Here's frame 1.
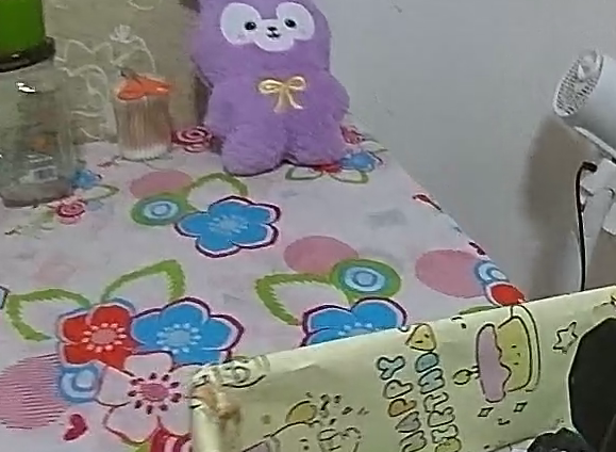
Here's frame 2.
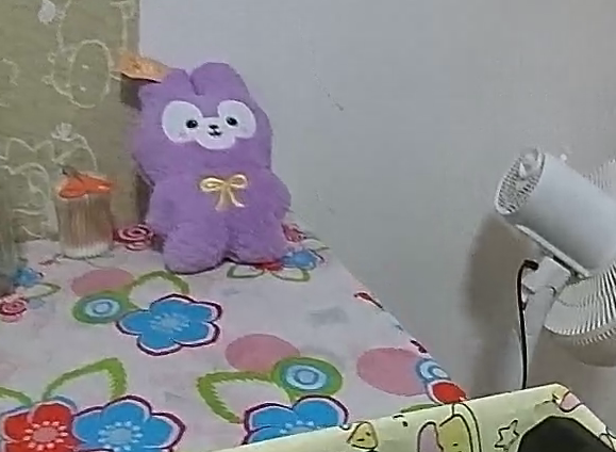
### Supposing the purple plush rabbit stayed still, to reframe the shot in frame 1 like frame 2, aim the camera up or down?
Up

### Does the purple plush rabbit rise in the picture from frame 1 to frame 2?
No

